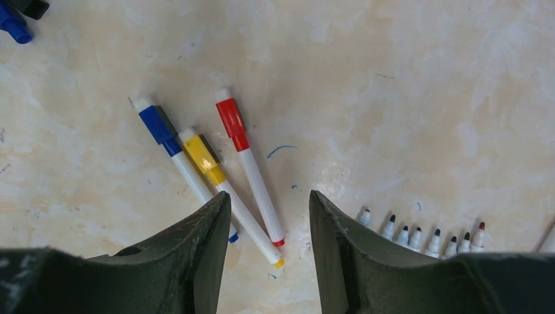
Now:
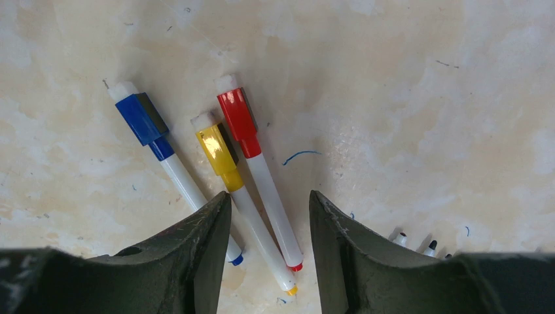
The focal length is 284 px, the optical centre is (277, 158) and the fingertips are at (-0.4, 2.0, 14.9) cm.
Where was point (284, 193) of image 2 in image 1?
[268, 181]
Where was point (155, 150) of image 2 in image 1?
[167, 148]
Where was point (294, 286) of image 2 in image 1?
[280, 258]
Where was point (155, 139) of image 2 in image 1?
[167, 139]
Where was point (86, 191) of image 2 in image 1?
[110, 186]
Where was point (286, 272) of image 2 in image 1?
[271, 247]
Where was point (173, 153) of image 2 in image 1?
[181, 150]
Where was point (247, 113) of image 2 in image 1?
[238, 117]
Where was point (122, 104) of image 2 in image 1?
[144, 113]
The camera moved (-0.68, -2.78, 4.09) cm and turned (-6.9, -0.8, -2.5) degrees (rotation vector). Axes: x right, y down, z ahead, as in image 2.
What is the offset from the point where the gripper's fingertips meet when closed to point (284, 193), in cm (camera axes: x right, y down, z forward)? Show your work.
Same point in image 1: (268, 181)
Lens distortion: small
Without the rotation = (268, 181) rotated by (6.9, 0.8, 2.5) degrees = (272, 146)
Shift in y = 146 - 193 = -47 px
Pixels from centre = 146 - 158 = -12 px
Depth = (focal length * move down - pixels from centre * move ahead) / shift = (284 * (-2.78) - (-12) * 4.09) / (-47) = (-789.52 - (-49.08)) / (-47) = -740.44 / (-47) = 15.8 cm
Right of the camera = (x - centre x) * depth / focal length = (284 - 277) * 15.8 / 284 = 0.4 cm
Down from the camera = (y - centre y) * depth / focal length = (193 - 158) * 15.8 / 284 = 1.9 cm
From the fingertips = (right, down, depth) - fingertips = (0.4, 1.9, 15.8) - (-0.4, 2.0, 14.9) = (0.8, -0.1, 0.9) cm
Between the fingers? maybe
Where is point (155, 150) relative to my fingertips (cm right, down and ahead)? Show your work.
Same point in image 1: (167, 148)
Lens distortion: small
Without the rotation = (167, 148) rotated by (6.9, 0.8, 2.5) degrees = (171, 109)
Shift in y = 109 - 150 = -41 px
Pixels from centre = 109 - 158 = -49 px
Depth = (focal length * move down - pixels from centre * move ahead) / shift = (284 * (-2.78) - (-49) * 4.09) / (-41) = (-789.52 - (-200.41)) / (-41) = -589.11 / (-41) = 14.4 cm
Right of the camera = (x - centre x) * depth / focal length = (155 - 277) * 14.4 / 284 = -6.2 cm
Down from the camera = (y - centre y) * depth / focal length = (150 - 158) * 14.4 / 284 = -0.4 cm
From the fingertips = (right, down, depth) - fingertips = (-6.2, -0.4, 14.4) - (-0.4, 2.0, 14.9) = (-5.8, -2.4, -0.5) cm
Between the fingers? no
